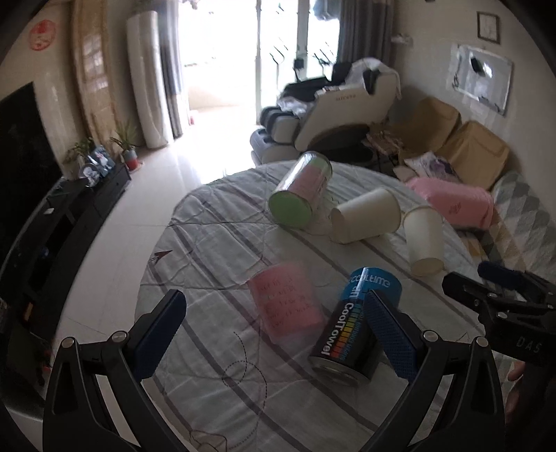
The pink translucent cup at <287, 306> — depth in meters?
0.179 m
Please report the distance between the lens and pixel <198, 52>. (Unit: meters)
1.854 m
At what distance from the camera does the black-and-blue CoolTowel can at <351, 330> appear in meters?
0.156 m
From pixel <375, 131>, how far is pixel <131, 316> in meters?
2.178 m
